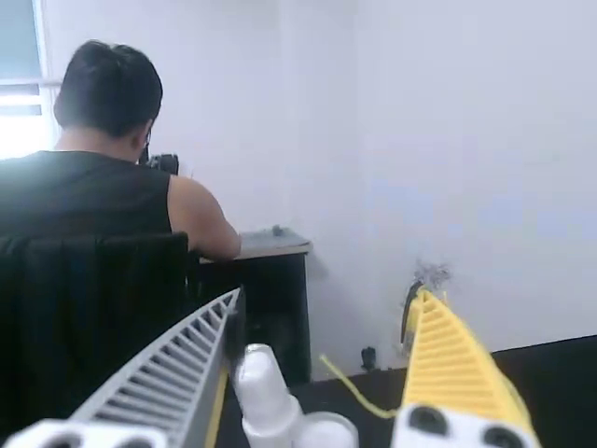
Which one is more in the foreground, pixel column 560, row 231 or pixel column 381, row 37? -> Pixel column 560, row 231
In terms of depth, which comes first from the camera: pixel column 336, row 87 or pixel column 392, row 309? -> Pixel column 392, row 309
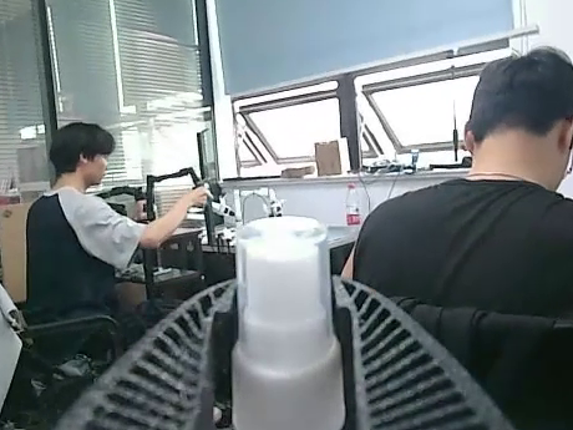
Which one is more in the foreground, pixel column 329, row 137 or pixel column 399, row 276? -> Pixel column 399, row 276
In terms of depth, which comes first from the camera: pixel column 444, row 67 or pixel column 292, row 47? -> Pixel column 444, row 67
